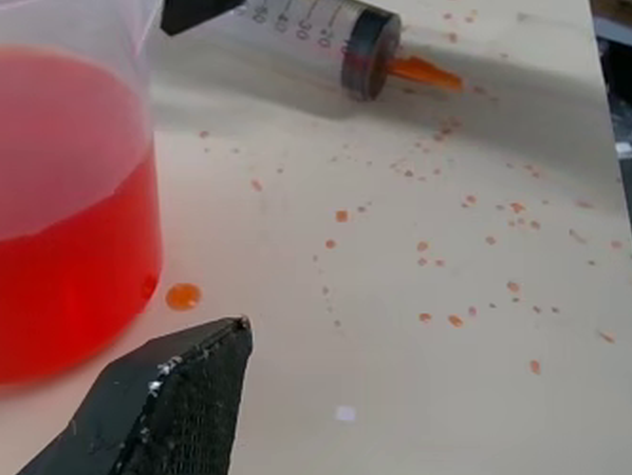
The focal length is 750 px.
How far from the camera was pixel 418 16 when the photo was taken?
37.6 cm

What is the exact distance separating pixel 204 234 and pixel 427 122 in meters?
0.11

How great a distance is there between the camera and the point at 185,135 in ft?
0.95

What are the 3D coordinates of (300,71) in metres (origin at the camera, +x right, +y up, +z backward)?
(-0.005, 0.068, -0.316)

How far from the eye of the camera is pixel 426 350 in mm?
225

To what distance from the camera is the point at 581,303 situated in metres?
0.24

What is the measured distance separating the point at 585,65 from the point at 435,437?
9.22 inches

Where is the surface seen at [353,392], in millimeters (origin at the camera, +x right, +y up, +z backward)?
(11, -44, -212)

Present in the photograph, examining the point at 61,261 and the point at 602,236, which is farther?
the point at 602,236

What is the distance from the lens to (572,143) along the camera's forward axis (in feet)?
1.02

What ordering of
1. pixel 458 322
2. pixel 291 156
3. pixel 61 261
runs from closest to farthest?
pixel 61 261, pixel 458 322, pixel 291 156

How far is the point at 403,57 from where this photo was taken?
33.3 centimetres

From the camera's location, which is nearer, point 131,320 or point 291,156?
point 131,320

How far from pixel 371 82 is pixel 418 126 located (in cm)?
2.6

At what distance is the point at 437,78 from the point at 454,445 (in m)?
0.18

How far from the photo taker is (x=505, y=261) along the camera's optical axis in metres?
0.26

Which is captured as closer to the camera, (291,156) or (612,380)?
(612,380)

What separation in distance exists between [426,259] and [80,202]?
11.6 centimetres

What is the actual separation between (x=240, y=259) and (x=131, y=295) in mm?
42

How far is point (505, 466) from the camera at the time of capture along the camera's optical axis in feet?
0.65

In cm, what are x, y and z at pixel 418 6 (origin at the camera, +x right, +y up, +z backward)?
(5.3, 11.7, -38.3)

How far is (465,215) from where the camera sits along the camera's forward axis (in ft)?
0.89

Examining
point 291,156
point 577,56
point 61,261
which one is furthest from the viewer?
point 577,56
